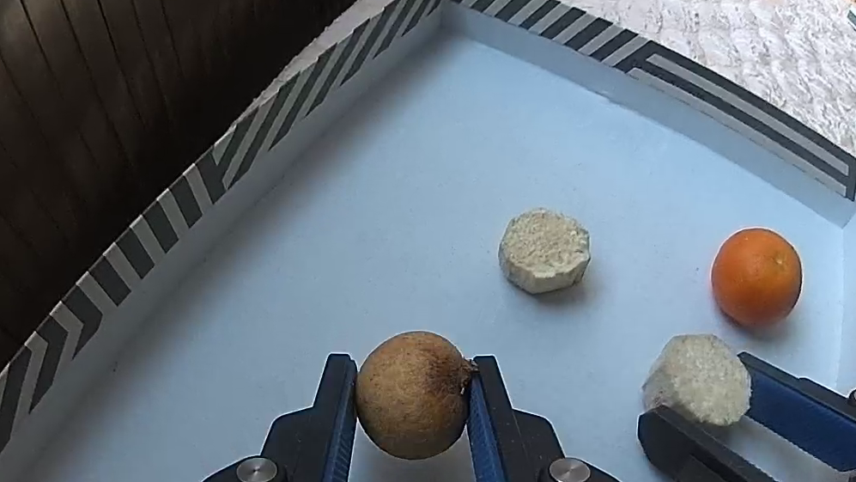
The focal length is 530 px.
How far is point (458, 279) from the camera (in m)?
0.166
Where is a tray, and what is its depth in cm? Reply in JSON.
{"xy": [350, 211], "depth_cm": 17.9}
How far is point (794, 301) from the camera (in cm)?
14.3
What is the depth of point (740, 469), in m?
0.098
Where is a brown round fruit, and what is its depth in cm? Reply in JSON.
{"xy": [412, 382], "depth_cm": 10.5}
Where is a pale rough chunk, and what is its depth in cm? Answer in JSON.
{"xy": [545, 247], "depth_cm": 15.6}
